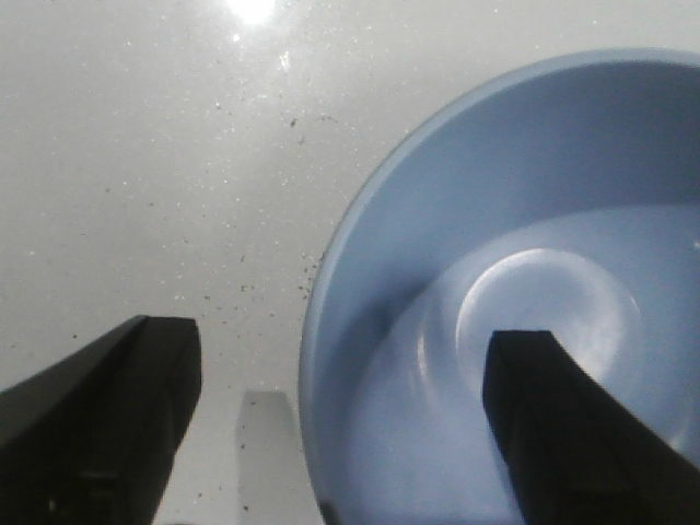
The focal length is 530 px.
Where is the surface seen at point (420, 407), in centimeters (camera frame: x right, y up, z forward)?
(2.0, -4.9, 15.6)

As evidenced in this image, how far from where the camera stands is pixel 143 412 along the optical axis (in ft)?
0.265

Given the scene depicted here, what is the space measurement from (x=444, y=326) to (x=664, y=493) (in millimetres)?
96

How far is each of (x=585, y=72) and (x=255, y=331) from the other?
0.383 feet

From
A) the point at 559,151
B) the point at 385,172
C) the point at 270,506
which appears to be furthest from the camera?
the point at 270,506

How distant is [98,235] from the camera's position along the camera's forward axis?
173 mm

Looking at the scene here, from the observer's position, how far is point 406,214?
135 mm

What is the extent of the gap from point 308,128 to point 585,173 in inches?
3.29

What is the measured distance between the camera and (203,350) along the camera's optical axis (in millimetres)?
169

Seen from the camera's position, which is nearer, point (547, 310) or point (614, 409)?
point (614, 409)

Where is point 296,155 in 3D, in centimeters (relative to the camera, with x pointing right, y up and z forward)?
(-1.7, 2.6, 17.2)

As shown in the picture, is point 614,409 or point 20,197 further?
point 20,197

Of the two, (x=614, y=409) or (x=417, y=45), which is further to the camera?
(x=417, y=45)

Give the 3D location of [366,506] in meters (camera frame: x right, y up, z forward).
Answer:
(0.004, -0.065, 0.130)

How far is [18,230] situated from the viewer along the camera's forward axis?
0.569ft

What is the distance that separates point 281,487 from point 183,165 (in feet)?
0.346

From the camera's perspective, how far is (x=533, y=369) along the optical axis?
9.6cm

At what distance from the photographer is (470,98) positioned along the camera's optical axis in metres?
0.116

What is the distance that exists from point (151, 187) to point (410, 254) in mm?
87

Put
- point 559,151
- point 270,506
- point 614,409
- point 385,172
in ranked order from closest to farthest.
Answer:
point 614,409
point 385,172
point 559,151
point 270,506

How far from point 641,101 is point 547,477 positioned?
9.0cm

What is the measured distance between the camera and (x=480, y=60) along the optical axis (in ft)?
0.565

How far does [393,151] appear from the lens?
11.8 cm
